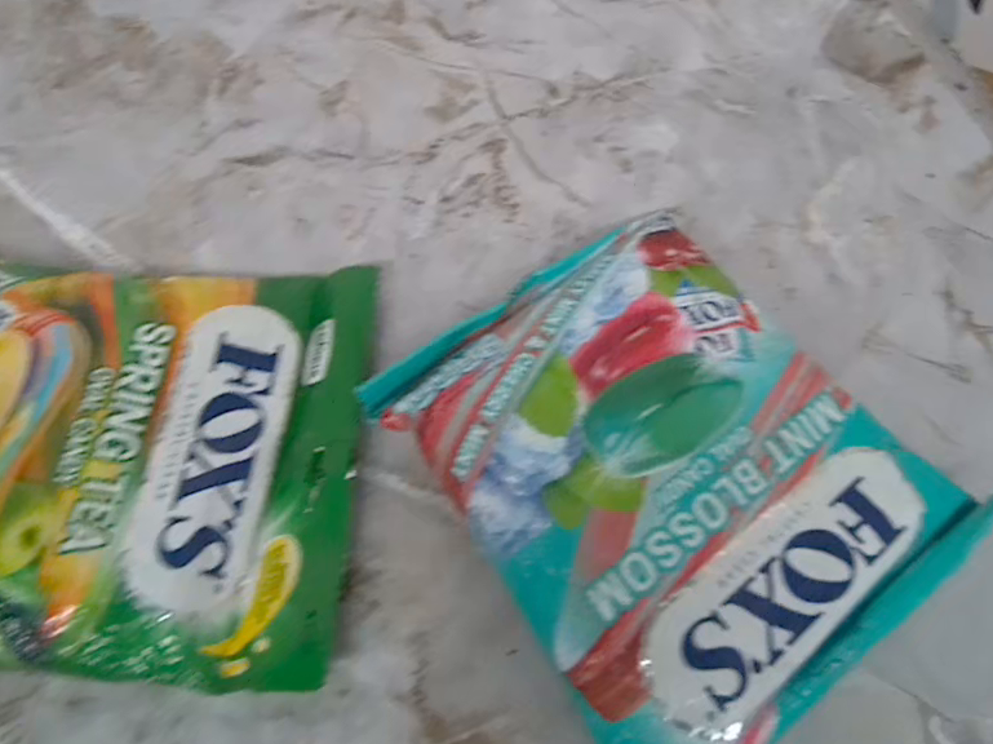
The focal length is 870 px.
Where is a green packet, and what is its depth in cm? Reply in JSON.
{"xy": [67, 479], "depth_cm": 24.5}
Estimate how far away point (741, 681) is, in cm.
22.2
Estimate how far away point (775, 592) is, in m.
0.24
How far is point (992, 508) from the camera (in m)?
0.25
